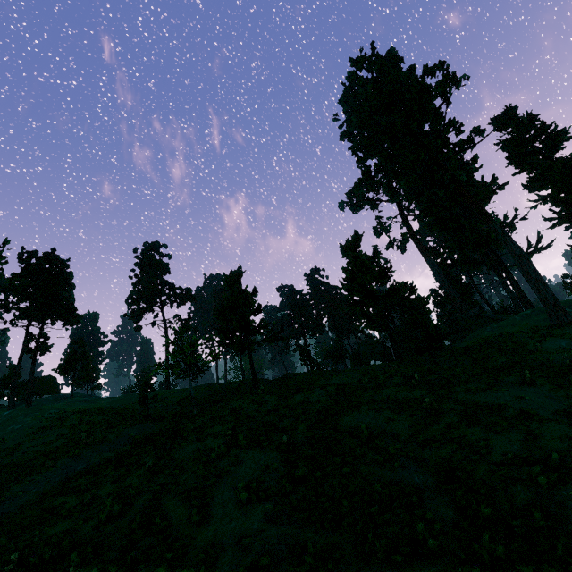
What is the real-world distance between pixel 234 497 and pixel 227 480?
100 cm

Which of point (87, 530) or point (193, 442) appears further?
point (193, 442)

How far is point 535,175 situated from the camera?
52188mm

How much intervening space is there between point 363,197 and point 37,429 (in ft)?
207

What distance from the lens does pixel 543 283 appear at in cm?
2859

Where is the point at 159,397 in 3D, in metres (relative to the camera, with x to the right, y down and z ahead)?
(-14.58, 12.83, 32.97)

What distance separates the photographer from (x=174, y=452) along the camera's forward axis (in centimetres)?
1388

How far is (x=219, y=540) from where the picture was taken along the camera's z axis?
8273mm

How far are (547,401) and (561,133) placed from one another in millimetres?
63245

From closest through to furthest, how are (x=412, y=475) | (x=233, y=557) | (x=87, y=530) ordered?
1. (x=233, y=557)
2. (x=412, y=475)
3. (x=87, y=530)

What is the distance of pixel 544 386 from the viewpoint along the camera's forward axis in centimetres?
1602

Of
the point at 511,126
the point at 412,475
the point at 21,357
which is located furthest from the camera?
the point at 511,126

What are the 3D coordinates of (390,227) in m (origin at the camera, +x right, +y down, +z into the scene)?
(20.83, -11.71, 57.22)

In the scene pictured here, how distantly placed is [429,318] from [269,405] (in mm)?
15452

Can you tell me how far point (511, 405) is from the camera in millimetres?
12930

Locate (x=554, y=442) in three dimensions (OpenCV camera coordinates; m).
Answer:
(9.13, 5.33, 9.72)

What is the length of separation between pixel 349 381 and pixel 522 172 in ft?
195

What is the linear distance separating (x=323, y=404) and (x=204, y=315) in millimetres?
66870

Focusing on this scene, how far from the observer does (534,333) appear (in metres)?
27.6

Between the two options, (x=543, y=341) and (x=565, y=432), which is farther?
(x=543, y=341)

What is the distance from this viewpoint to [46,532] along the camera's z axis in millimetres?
10570

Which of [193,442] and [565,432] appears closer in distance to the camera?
[565,432]

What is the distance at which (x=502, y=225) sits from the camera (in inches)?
2096
